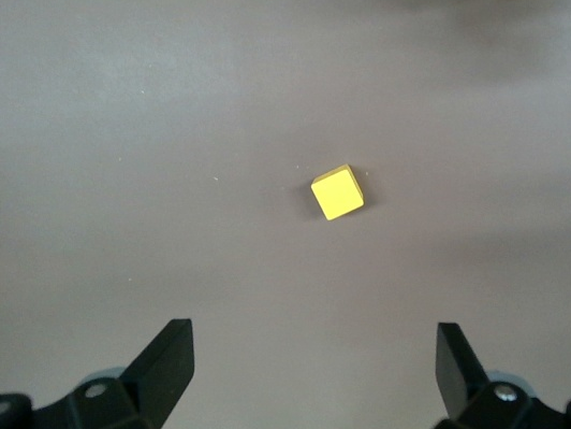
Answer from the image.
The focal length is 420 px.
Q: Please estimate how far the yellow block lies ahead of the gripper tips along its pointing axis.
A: 34.0 centimetres.
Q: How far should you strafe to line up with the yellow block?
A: 0.4 centimetres to the right.
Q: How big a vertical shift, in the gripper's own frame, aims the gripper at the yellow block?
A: 0.9 centimetres up.
